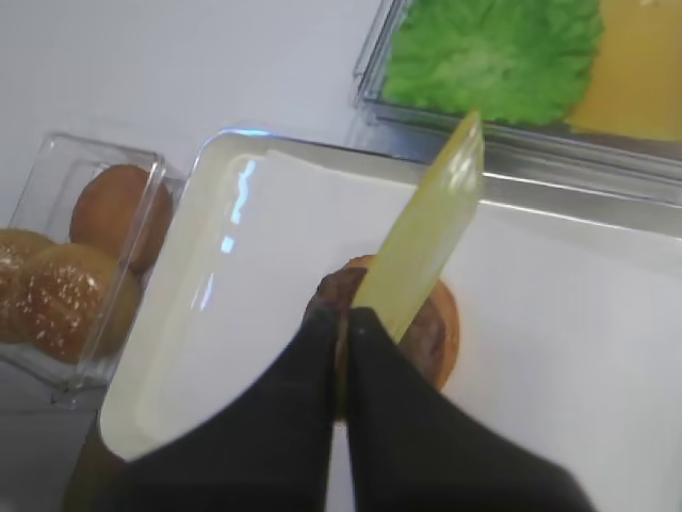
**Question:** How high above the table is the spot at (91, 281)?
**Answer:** 1.5 in.

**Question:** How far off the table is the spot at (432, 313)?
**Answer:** 1.3 in.

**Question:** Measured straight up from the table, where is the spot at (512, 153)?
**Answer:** 1.3 in.

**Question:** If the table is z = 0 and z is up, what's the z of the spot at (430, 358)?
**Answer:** 1.4 in.

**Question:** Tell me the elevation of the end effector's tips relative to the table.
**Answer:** 8.0 in.

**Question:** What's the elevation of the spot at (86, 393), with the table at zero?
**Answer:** 0.9 in.

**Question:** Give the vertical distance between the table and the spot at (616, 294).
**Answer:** 0.0 in.

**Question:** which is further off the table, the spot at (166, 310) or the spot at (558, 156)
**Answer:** The spot at (558, 156).

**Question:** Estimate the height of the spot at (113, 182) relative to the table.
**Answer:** 0.7 in.

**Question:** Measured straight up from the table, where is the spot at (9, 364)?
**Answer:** 1.1 in.

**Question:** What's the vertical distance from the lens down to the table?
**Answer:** 12.5 in.

